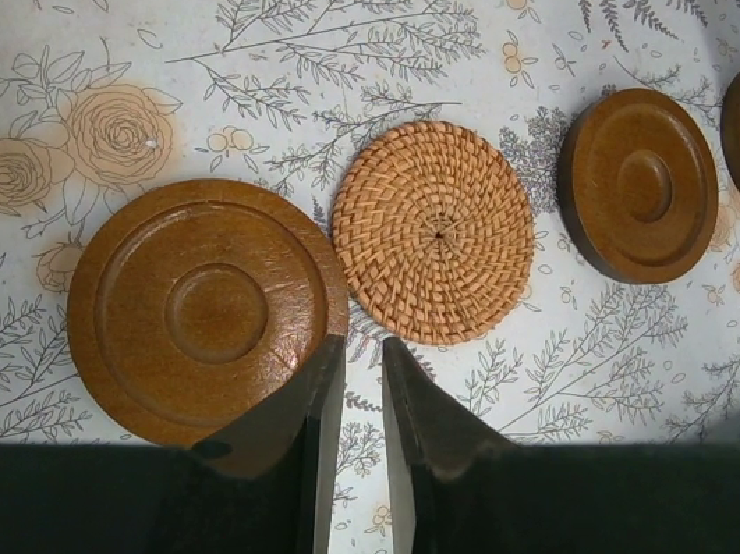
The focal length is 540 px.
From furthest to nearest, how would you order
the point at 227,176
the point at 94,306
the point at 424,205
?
the point at 424,205
the point at 227,176
the point at 94,306

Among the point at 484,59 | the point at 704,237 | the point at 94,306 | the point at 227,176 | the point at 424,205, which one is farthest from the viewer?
the point at 704,237

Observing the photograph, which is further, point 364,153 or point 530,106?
point 530,106

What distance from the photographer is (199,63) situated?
230 millimetres

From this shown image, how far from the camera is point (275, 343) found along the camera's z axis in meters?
0.224

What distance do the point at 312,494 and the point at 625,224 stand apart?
0.270 m

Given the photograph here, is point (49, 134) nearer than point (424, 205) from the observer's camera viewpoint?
Yes

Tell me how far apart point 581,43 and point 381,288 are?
0.186 metres

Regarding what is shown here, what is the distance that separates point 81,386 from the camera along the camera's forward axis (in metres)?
0.208

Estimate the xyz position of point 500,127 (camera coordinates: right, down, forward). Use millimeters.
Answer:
(68, -77, 279)

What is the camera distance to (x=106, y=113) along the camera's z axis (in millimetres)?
216

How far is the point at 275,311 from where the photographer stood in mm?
225

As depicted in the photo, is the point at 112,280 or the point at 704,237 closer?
the point at 112,280

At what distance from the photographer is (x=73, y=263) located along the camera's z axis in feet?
0.686

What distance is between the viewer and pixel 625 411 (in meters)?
0.298

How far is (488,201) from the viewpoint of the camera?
10.56 inches

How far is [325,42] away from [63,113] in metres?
0.115

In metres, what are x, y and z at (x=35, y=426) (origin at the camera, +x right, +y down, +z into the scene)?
(-0.125, 0.056, 0.202)

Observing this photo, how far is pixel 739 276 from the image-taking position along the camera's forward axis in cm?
33.4

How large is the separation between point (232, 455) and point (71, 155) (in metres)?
0.186

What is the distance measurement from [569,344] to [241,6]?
23.0 cm

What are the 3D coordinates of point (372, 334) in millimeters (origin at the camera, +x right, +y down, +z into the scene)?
(1, 26, 249)

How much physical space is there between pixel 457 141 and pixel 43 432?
0.216 metres
